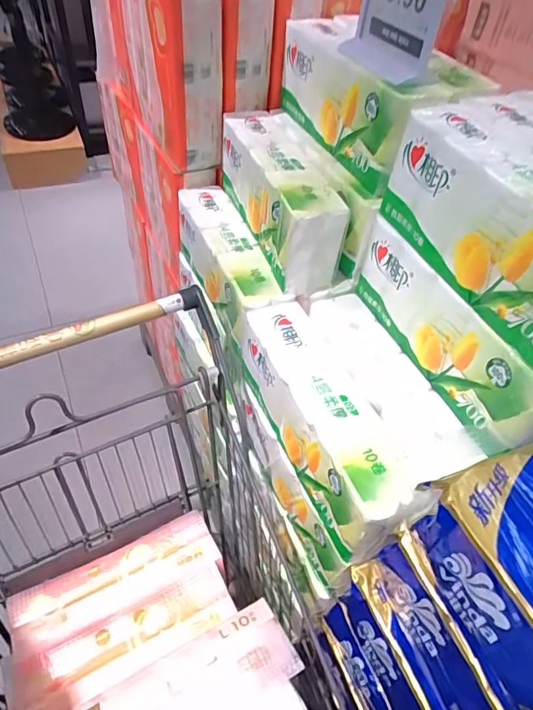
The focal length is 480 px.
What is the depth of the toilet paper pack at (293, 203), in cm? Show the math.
Endpoints: (226, 114), (326, 289)
Physical size ~ 34.2 cm
Size in the image = sqrt((326 - 226)**2 + (289 - 114)**2) = 202 px
Distance from the camera = focal length * physical size / size in the image = 480 * 34.2 / 202 = 81.3 cm
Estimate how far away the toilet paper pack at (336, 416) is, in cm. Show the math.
Endpoints: (258, 307), (376, 539)
Physical size ~ 36.9 cm
Size in the image = sqrt((376 - 258)**2 + (539 - 307)**2) = 260 px
Distance from the camera = focal length * physical size / size in the image = 480 * 36.9 / 260 = 68.1 cm
